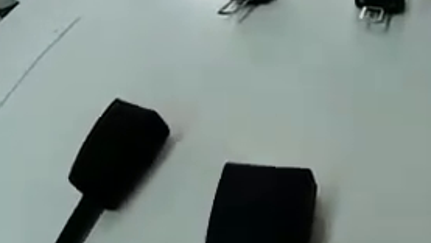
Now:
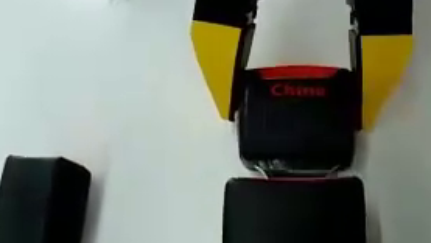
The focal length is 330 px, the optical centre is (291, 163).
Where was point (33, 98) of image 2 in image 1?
[145, 70]
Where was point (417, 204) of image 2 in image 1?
[389, 222]
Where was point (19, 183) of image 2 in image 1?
[119, 115]
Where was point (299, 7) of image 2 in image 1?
[357, 63]
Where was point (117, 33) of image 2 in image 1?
[222, 45]
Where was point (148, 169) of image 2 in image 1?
[211, 140]
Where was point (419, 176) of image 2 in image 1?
[398, 203]
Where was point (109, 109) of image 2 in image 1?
[199, 95]
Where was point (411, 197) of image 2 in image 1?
[386, 215]
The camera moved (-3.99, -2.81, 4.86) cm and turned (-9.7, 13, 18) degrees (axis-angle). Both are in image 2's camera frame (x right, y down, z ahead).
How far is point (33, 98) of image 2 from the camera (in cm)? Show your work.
In image 1: (145, 70)
Lens distortion: too large to triangulate
Estimated depth ~ 17.2 cm
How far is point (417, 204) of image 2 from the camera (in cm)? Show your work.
In image 1: (389, 222)
Lens distortion: too large to triangulate
Estimated depth ~ 13.9 cm
